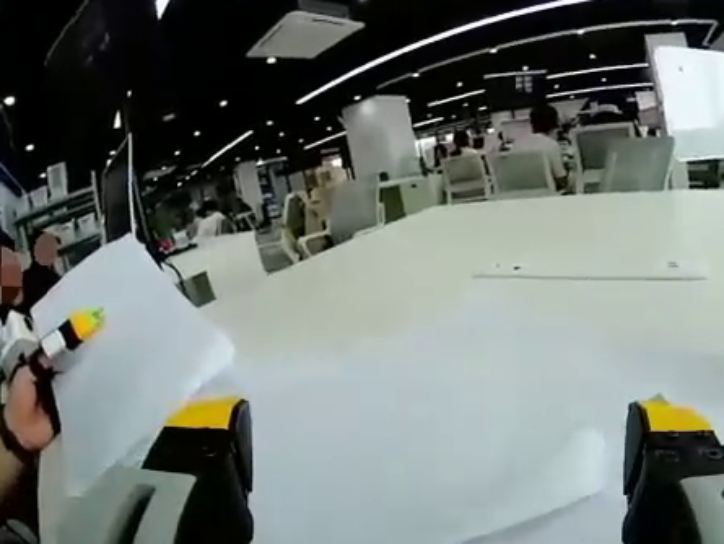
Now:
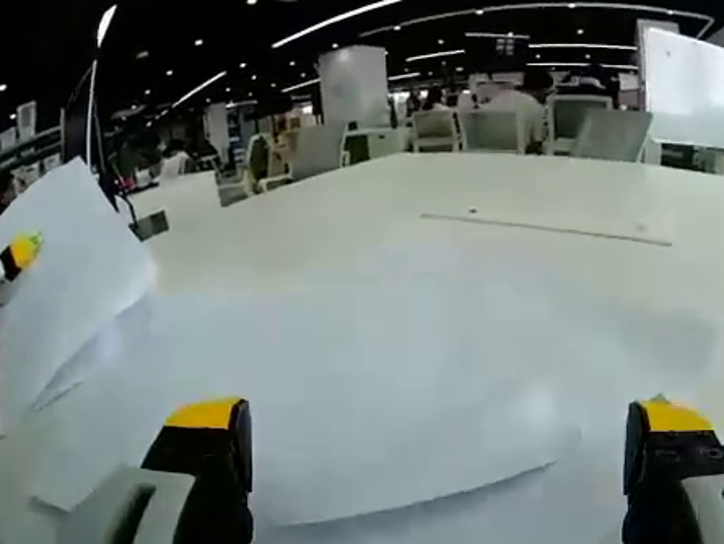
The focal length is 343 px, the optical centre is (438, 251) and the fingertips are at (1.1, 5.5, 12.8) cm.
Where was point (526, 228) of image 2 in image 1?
[567, 279]
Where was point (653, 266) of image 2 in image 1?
[687, 304]
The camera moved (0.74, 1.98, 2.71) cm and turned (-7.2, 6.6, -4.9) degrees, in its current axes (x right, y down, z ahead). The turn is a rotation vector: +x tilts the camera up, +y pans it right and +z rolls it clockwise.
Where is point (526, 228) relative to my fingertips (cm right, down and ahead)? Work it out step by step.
Match in image 1: (567, 279)
Lens distortion: too large to triangulate
Depth ≈ 35.4 cm
Right of the camera ≈ 9.3 cm
Down from the camera ≈ -2.4 cm
Offset = (right, down, depth) − fingertips = (9.3, -2.4, 35.4) − (1.1, 5.5, 12.8) = (8.2, -7.9, 22.6) cm
Between the fingers? no
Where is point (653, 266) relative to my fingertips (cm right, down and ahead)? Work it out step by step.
Match in image 1: (687, 304)
Lens distortion: too large to triangulate
Depth ≈ 25.5 cm
Right of the camera ≈ 18.6 cm
Down from the camera ≈ 1.3 cm
Offset = (right, down, depth) − fingertips = (18.6, 1.3, 25.5) − (1.1, 5.5, 12.8) = (17.5, -4.2, 12.7) cm
Between the fingers? no
